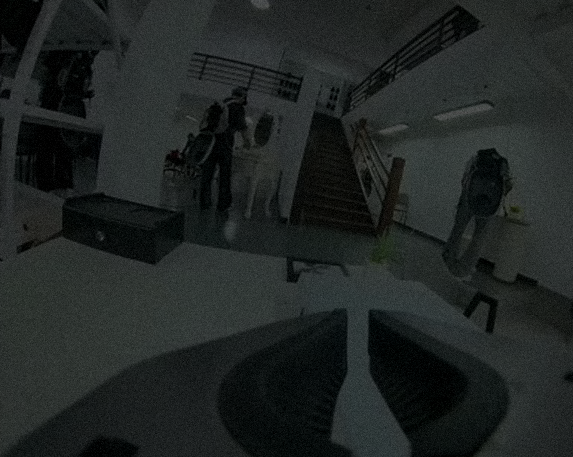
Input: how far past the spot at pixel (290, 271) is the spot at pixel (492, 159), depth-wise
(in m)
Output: 0.85
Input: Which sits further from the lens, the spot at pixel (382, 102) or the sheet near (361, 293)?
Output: spot at pixel (382, 102)
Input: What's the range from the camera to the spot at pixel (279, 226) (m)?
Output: 3.08
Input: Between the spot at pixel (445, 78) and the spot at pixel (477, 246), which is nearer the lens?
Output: spot at pixel (477, 246)
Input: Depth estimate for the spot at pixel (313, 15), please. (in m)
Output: 4.99
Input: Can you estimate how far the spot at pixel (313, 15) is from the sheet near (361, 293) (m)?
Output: 7.89
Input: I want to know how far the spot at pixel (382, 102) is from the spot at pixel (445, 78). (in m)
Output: 1.80
